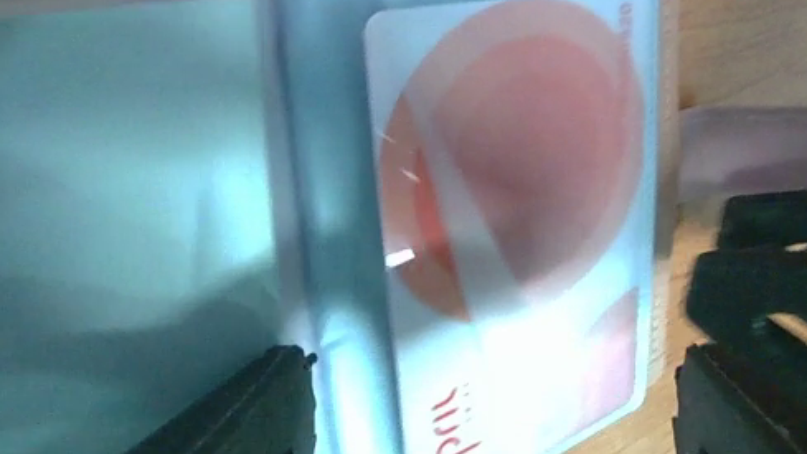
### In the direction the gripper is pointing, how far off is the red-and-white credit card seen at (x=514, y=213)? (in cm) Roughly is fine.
2cm or so.

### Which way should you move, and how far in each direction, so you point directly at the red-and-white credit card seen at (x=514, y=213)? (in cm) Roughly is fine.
0cm right and 2cm up in the gripper frame.

